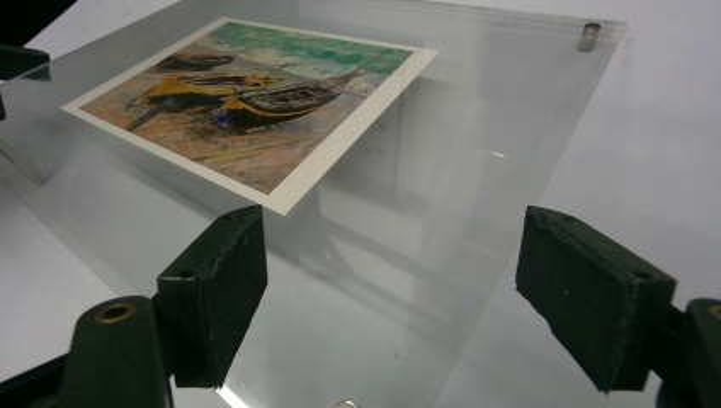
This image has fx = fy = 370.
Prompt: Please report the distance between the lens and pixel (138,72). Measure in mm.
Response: It's about 233 millimetres away.

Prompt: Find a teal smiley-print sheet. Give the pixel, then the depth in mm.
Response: There isn't a teal smiley-print sheet in this view.

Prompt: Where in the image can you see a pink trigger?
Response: This photo doesn't show any pink trigger.

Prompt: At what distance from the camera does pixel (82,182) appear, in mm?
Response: 264 millimetres from the camera.

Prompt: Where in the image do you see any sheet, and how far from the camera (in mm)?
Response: (442,153), 191 millimetres

